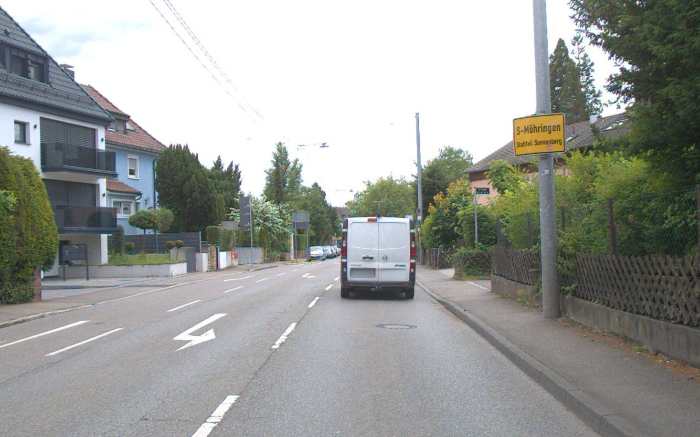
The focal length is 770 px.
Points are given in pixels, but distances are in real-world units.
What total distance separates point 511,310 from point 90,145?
30.1 m

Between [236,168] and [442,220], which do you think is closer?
[442,220]

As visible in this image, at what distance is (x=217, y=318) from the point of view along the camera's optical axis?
14111mm

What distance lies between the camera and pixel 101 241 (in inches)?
1541

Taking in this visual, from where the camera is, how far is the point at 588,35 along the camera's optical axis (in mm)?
10966

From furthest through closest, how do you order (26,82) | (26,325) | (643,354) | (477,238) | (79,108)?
(79,108) > (26,82) > (477,238) > (26,325) > (643,354)

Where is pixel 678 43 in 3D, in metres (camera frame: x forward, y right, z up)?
(7.04, 3.04, 1.55)

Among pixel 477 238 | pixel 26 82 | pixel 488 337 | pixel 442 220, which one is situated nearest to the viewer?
pixel 488 337

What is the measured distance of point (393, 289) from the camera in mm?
18059

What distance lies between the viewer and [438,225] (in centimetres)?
4034

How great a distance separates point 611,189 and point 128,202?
132 ft

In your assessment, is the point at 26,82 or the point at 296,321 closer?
the point at 296,321

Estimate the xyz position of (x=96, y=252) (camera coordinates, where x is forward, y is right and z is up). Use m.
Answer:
(39.21, -12.72, -1.63)

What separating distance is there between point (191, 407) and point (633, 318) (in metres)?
5.37

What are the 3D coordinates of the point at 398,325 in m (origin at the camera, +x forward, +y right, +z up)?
(13.03, 0.82, -1.72)

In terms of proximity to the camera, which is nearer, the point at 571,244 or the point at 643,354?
the point at 643,354

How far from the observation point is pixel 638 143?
10.2 metres

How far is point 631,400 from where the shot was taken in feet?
20.9

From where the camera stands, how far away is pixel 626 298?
9.58 meters

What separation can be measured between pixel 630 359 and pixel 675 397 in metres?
1.75

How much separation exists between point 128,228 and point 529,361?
138 feet

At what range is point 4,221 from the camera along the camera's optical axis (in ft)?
59.8

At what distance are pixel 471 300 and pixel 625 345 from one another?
766 cm
